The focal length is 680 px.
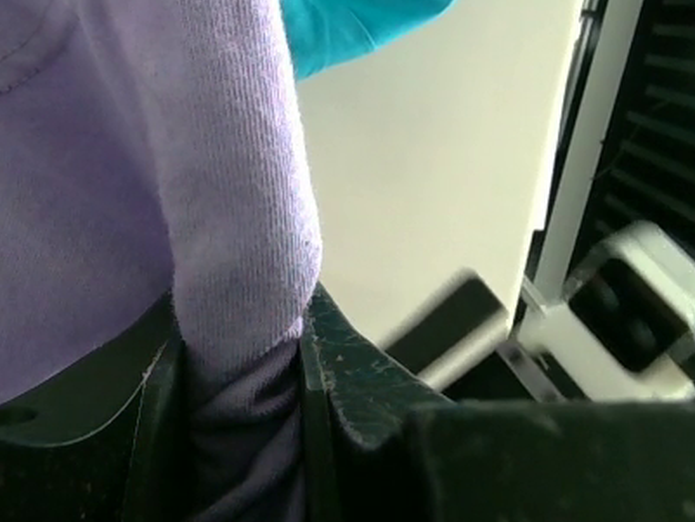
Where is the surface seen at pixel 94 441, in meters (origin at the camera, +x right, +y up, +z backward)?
(-0.023, -0.016, -0.060)

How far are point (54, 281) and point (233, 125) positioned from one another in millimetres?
70

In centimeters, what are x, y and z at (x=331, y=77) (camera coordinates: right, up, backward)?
(-1.7, 19.1, -69.7)

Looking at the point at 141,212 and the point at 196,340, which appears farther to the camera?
the point at 141,212

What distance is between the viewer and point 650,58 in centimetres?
369.3

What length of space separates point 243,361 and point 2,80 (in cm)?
8.8

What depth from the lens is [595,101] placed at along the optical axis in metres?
3.871

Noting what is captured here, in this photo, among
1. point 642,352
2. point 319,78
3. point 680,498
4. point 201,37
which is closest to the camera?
point 680,498

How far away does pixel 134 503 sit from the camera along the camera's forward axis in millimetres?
75

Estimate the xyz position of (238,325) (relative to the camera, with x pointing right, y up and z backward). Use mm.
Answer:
(-17, -10, -102)

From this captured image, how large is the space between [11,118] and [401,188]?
62.4 cm

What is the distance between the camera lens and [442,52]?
0.696 meters

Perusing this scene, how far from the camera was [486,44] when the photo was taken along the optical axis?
696 millimetres

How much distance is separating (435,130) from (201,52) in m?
0.651

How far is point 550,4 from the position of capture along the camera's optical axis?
2.255ft

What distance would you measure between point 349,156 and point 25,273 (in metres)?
0.605

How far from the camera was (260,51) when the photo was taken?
0.320ft

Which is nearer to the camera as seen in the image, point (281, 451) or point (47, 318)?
point (281, 451)

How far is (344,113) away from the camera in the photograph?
0.712 meters

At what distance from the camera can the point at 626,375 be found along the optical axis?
271 millimetres

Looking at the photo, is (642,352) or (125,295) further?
(642,352)

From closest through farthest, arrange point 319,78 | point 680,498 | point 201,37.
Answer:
1. point 680,498
2. point 201,37
3. point 319,78

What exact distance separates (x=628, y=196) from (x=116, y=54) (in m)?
4.088
